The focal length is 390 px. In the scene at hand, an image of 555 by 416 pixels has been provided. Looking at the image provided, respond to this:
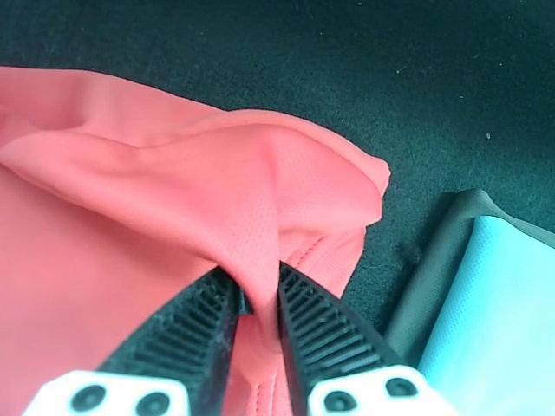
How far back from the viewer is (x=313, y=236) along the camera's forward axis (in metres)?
0.154

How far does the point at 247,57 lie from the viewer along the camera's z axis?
184 mm

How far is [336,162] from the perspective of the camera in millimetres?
148

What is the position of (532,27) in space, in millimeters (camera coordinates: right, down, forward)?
(132, -89, 200)

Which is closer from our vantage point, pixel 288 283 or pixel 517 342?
pixel 288 283

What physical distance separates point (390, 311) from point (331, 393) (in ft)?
0.400

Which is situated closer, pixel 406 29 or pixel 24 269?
pixel 24 269

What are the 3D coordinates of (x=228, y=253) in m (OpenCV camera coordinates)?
(-0.014, 0.016, 0.119)

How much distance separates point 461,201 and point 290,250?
9.3 cm

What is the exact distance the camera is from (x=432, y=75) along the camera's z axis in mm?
193

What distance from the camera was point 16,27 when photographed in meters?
0.174

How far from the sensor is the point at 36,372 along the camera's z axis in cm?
15.7

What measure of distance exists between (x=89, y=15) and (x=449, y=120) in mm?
175

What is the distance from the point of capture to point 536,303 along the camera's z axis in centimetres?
16.4

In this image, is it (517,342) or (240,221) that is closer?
(240,221)

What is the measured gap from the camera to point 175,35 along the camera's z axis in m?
0.181

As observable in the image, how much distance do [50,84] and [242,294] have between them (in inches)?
4.31

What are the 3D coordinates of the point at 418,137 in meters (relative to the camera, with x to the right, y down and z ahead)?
(0.070, -0.031, 0.192)

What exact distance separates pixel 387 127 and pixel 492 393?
123 mm

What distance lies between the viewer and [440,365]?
16.2cm

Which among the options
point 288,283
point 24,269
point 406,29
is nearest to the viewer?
point 288,283

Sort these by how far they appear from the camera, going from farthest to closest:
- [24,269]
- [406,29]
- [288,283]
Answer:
[406,29], [24,269], [288,283]

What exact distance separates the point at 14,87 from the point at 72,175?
0.049 meters
